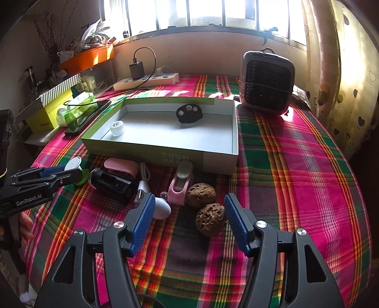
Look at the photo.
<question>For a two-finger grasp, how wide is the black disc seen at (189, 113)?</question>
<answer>4.6 cm.</answer>
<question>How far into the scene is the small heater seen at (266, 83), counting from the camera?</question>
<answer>22.8 cm.</answer>
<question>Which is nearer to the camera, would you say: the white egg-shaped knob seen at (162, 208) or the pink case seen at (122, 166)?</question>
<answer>The white egg-shaped knob.</answer>
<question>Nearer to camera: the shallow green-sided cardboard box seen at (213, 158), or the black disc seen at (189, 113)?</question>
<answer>The shallow green-sided cardboard box.</answer>
